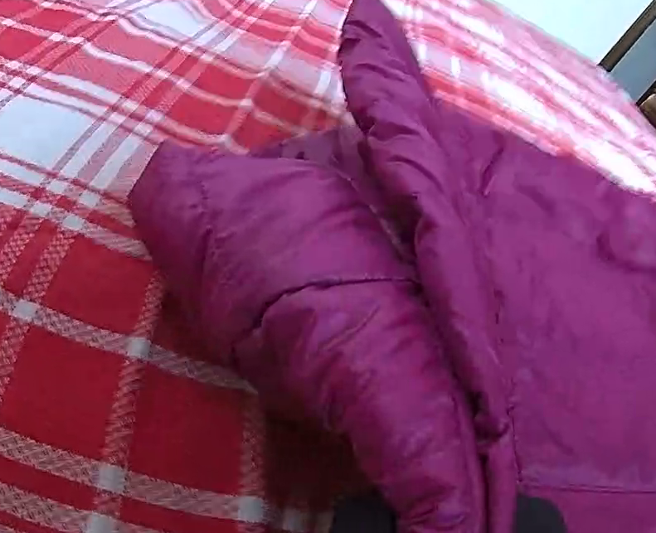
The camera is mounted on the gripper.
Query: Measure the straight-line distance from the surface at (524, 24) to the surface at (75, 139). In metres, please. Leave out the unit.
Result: 1.287
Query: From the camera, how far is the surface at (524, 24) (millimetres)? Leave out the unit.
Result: 1163
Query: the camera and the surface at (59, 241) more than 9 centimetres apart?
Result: yep
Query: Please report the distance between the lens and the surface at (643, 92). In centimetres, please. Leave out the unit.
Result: 364.5
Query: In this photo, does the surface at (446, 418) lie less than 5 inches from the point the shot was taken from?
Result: yep
